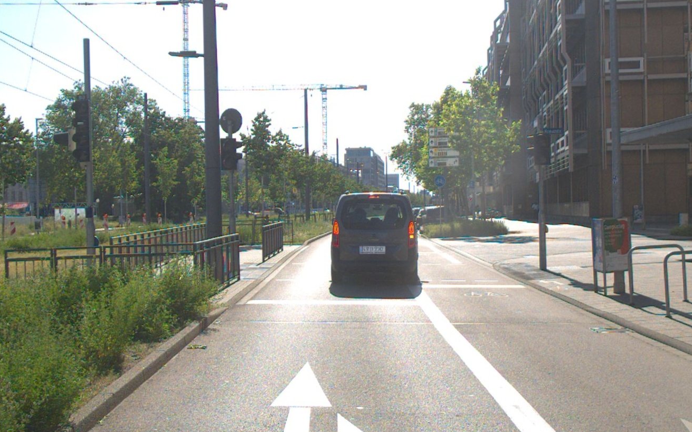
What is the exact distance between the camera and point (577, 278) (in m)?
17.4

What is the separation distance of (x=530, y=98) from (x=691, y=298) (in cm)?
6416

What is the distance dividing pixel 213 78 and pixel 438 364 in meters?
10.7

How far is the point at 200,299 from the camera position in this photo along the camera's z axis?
11393mm

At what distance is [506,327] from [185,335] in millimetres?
4238

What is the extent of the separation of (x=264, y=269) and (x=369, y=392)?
541 inches

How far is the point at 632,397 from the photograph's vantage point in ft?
23.2

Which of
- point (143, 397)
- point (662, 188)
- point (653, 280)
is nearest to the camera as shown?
point (143, 397)

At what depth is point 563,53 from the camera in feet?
174

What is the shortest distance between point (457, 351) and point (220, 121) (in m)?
9.78

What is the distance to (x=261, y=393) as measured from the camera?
7216mm

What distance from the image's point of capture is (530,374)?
7993 millimetres

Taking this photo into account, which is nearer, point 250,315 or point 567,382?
point 567,382

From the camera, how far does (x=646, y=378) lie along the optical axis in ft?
25.7

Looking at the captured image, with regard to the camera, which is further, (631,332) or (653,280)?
(653,280)

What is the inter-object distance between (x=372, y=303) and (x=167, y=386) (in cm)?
674

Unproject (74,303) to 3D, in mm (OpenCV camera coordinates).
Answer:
(-3051, 935, 9600)

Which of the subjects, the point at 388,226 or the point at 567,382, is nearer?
the point at 567,382

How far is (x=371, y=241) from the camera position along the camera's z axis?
16743 mm

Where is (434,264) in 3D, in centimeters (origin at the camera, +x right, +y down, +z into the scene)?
(242, 125, 2321)

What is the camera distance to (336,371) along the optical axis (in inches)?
323

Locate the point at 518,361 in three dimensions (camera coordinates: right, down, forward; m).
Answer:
(1.74, 1.40, 8.60)

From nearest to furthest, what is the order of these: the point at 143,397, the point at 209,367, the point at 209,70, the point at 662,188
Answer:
1. the point at 143,397
2. the point at 209,367
3. the point at 209,70
4. the point at 662,188
